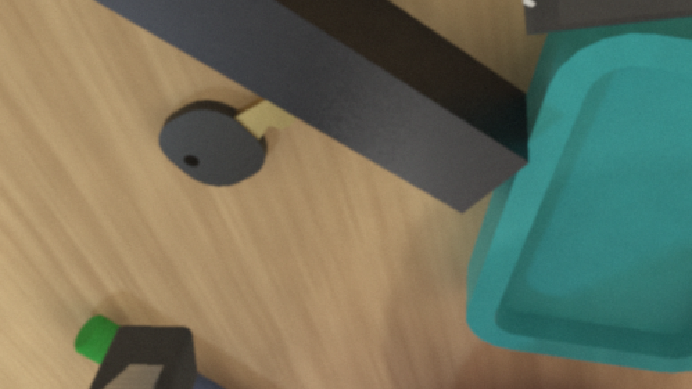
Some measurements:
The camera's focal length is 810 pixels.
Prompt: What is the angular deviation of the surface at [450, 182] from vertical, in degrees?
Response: 90

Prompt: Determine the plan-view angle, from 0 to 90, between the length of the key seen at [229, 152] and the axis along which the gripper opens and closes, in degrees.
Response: 37

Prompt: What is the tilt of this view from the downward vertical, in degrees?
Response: 48

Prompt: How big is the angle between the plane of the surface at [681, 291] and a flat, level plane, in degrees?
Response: 0

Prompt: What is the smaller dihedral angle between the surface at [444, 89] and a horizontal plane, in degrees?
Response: 90

